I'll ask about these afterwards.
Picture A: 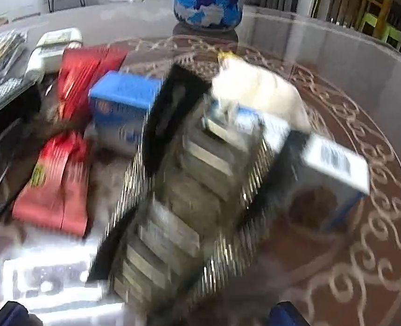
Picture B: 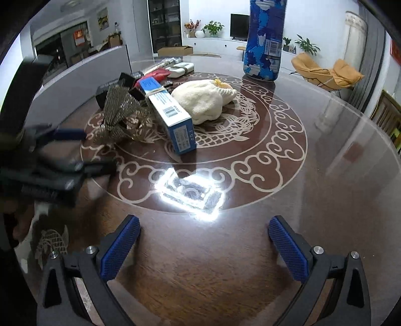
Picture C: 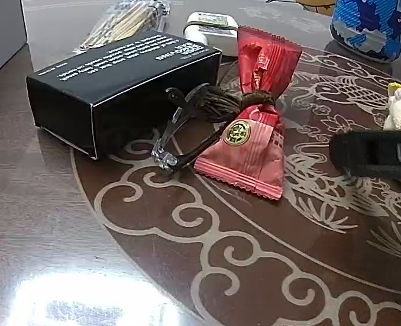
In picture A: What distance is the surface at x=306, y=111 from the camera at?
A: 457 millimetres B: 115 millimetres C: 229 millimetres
C

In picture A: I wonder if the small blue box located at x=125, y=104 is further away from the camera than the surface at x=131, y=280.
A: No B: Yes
B

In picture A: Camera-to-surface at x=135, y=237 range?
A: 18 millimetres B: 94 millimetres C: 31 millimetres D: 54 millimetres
B

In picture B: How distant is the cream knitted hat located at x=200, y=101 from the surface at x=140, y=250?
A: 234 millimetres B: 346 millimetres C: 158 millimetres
C

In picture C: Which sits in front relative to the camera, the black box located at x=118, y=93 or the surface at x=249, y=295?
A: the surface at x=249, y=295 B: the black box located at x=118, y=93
A

